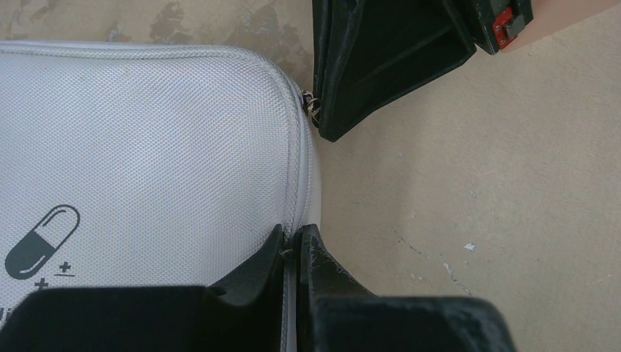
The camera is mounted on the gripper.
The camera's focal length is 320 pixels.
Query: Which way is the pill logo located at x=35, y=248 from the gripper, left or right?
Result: Left.
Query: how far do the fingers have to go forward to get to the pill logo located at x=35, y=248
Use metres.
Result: 0.006 metres.
